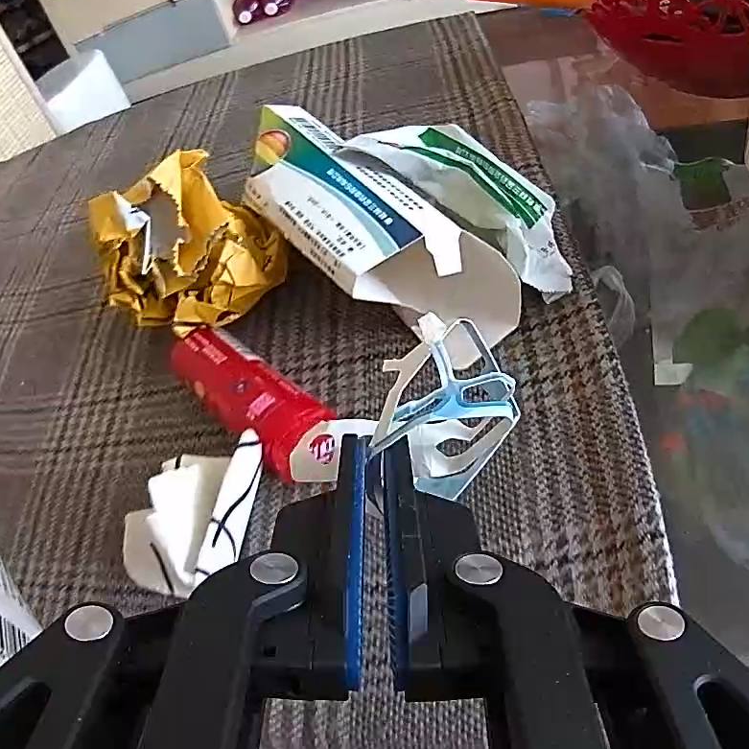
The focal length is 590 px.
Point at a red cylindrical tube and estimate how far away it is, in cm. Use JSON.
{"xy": [242, 391], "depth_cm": 23.4}
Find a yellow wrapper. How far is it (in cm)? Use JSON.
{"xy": [183, 257], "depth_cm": 25.4}
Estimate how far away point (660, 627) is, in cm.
6.1
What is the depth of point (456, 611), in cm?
7.3
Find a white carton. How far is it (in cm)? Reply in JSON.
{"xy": [364, 227], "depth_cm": 23.3}
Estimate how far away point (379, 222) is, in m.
0.233
